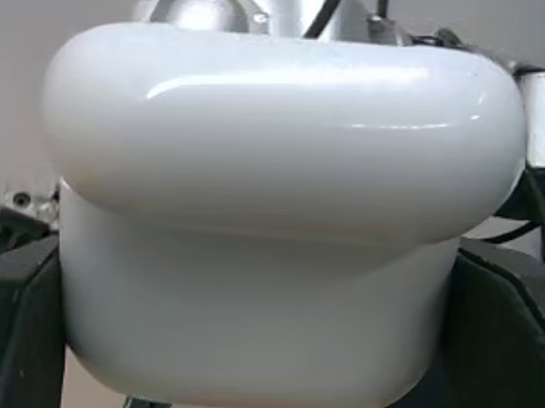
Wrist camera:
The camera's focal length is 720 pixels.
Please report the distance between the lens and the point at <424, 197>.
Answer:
7.6 cm
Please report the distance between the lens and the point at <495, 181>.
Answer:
7.7 cm
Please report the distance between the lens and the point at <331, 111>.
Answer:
7.4 cm
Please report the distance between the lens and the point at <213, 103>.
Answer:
7.3 cm
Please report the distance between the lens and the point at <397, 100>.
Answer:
7.5 cm
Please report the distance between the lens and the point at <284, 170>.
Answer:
7.4 cm
